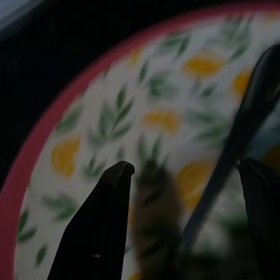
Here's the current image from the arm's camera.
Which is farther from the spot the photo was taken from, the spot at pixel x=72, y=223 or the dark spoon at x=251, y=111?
That would be the dark spoon at x=251, y=111.
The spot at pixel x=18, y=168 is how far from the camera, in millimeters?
The spot at pixel x=18, y=168 sits about 141 millimeters away.
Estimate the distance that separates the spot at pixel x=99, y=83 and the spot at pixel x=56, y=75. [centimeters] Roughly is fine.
Around 4 centimeters, point to point.
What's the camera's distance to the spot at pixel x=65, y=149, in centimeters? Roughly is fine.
Estimated at 14 centimeters.
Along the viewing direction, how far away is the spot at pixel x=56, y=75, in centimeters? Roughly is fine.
Around 18 centimeters.
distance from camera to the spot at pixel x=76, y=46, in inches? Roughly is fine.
Roughly 7 inches from the viewpoint.
